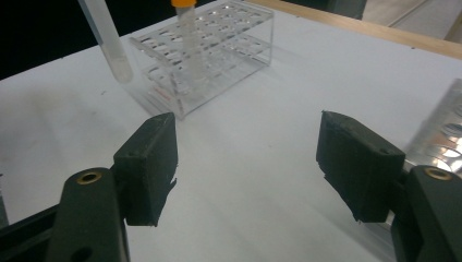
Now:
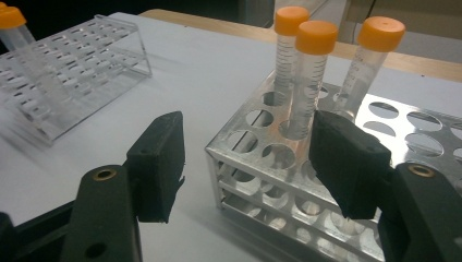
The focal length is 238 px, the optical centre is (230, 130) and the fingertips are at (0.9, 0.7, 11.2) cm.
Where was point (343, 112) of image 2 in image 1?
out of view
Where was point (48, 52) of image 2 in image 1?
[193, 32]
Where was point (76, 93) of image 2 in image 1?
[209, 73]
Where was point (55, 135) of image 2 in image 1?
[186, 111]
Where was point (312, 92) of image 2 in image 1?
out of view
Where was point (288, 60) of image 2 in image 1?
out of view
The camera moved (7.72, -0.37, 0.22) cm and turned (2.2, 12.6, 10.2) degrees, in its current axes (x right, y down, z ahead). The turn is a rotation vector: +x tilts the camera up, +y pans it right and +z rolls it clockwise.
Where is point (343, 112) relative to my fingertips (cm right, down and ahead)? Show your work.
Match in image 1: out of view, so can't triangulate
Estimated depth ≈ 15.7 cm
Right of the camera = (x − centre x) × depth ÷ focal length = (343 − 230) × 15.7 ÷ 238 = 7.5 cm
Down from the camera = (y − centre y) × depth ÷ focal length = (112 − 130) × 15.7 ÷ 238 = -1.2 cm
From the fingertips = (right, down, depth) − fingertips = (7.5, -1.2, 15.7) − (0.9, 0.7, 11.2) = (6.6, -1.9, 4.5) cm
Between the fingers? no
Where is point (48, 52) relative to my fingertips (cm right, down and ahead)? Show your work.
Match in image 1: (193, 32)
Lens distortion: small
With the camera's turn undone = (193, 32) rotated by (-2.2, -12.6, -10.2) degrees = (120, 49)
Disparity in x = 120 − 48 = 72 px
Pixels from centre = 120 − 230 = -110 px
Depth = (focal length × move right − pixels from centre × move ahead) ÷ disparity = (238 × 7.72 − (-110) × 0.22) ÷ 72 = (1837.36 − (-24.2)) ÷ 72 = 1861.56 ÷ 72 = 25.9 cm
Right of the camera ≈ -20.1 cm
Down from the camera ≈ -8.5 cm
From the fingertips = (right, down, depth) − fingertips = (-20.1, -8.5, 25.9) − (0.9, 0.7, 11.2) = (-21.0, -9.2, 14.7) cm
Between the fingers? no
